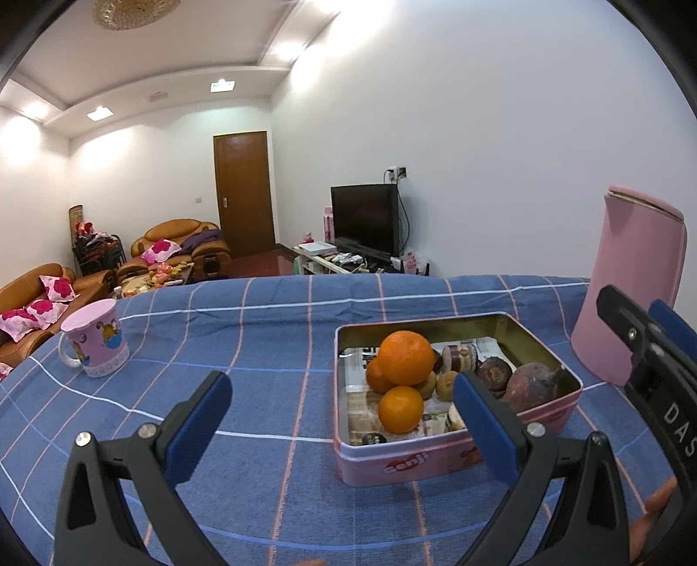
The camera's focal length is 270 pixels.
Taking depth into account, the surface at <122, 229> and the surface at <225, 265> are 2.06 meters apart.
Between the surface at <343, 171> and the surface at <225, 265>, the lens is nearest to the surface at <343, 171>.
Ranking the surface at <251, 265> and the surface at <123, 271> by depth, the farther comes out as the surface at <251, 265>.
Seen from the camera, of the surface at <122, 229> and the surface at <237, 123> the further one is the surface at <237, 123>.
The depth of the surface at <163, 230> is 3.11 meters.
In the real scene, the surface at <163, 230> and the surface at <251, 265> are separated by 1.45 meters, point to point.
